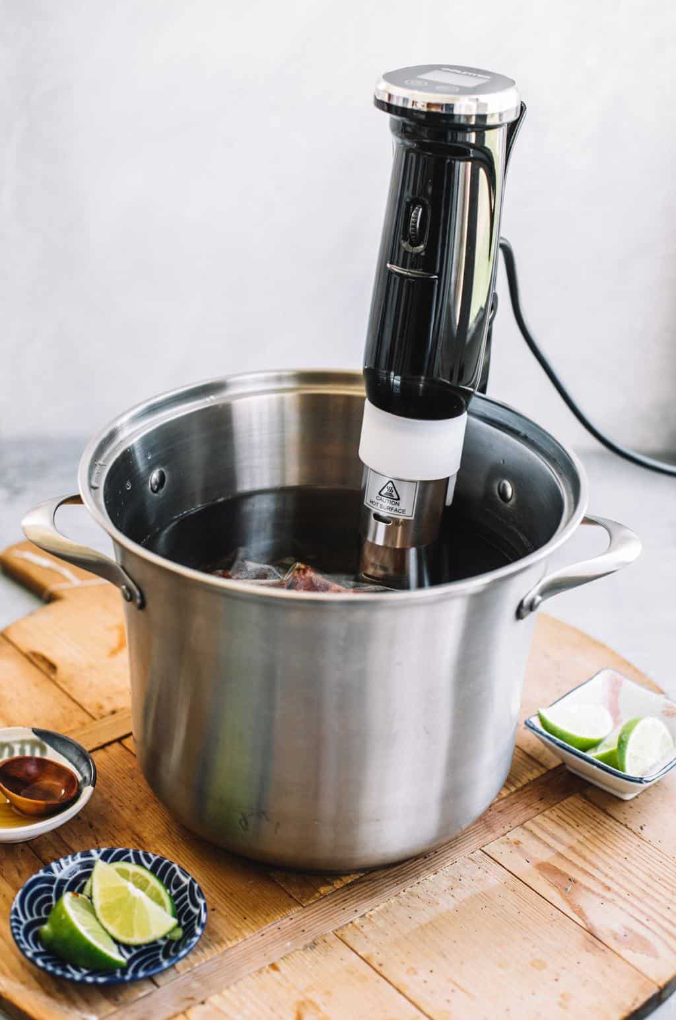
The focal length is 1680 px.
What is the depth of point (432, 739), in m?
0.846
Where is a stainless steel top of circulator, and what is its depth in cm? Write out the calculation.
Position in the image: (451, 93)
Endpoints: (376, 84), (520, 102)
Size in the image = sqrt((520 - 376)^2 + (102 - 84)^2) = 145 px
Real size ≈ 7.2 cm
Distance = focal length * real size / size in the image = 1680 * 7.2 / 145 = 83.4 cm
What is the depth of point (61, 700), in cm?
102.9
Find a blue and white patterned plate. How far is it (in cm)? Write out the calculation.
Position in the image: (74, 881)
Endpoints: (11, 914), (205, 916)
Size in the image = sqrt((205 - 11)^2 + (916 - 914)^2) = 194 px
Real size ≈ 9.8 cm
Distance = focal length * real size / size in the image = 1680 * 9.8 / 194 = 84.9 cm
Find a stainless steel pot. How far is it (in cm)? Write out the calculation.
Position in the image: (324, 662)
Endpoints: (121, 417), (488, 800)
Size in the image = sqrt((488 - 121)^2 + (800 - 417)^2) = 530 px
Real size ≈ 26.9 cm
Distance = focal length * real size / size in the image = 1680 * 26.9 / 530 = 85.3 cm
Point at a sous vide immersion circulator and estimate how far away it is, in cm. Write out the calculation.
Position in the image: (428, 301)
Endpoints: (396, 582), (461, 68)
Size in the image = sqrt((461 - 396)^2 + (582 - 68)^2) = 518 px
Real size ≈ 26.7 cm
Distance = focal length * real size / size in the image = 1680 * 26.7 / 518 = 86.6 cm
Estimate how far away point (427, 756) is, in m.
0.850
